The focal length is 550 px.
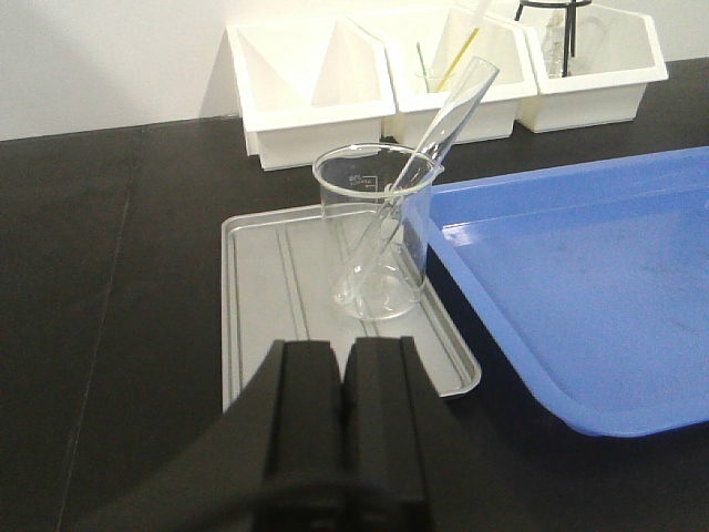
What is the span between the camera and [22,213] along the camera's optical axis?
527 mm

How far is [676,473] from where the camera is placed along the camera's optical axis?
0.26m

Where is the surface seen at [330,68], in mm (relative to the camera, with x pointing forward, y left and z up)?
(712, 13, 229)

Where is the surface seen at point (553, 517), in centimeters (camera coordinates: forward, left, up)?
(24.8, -9.6, -12.3)

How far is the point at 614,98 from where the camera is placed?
0.62m

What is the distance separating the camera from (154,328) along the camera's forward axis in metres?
0.37

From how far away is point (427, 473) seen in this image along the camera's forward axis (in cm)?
7.5

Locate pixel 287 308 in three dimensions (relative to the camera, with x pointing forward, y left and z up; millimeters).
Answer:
(376, 37, -45)

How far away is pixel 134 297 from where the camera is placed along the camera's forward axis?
0.40 m

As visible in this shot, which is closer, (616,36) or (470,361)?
(470,361)

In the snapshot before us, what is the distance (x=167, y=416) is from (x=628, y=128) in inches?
23.08

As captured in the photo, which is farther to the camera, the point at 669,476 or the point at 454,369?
the point at 454,369

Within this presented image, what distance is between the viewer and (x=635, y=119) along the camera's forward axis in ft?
2.15

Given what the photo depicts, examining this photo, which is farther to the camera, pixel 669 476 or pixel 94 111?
pixel 94 111

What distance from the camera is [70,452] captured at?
0.952ft

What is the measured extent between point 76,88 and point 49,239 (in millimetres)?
294

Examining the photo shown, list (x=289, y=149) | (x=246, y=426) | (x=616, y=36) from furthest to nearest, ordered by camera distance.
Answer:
(x=616, y=36) → (x=289, y=149) → (x=246, y=426)

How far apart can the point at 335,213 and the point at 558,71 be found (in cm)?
45.5

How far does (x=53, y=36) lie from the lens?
0.66 m

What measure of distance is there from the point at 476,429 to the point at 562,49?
518 mm

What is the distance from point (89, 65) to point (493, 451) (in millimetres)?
648

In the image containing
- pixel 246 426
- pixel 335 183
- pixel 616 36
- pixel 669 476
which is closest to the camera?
pixel 246 426

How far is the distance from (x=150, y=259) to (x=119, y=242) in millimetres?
48
